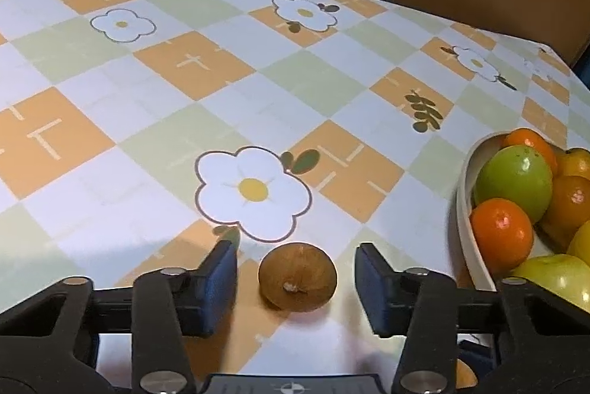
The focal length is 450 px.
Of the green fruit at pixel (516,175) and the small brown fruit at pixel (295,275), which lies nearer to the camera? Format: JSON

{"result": "small brown fruit"}

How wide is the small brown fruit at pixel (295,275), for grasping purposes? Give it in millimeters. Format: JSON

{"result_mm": 28}

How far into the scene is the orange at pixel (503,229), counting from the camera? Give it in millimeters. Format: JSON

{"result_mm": 184}

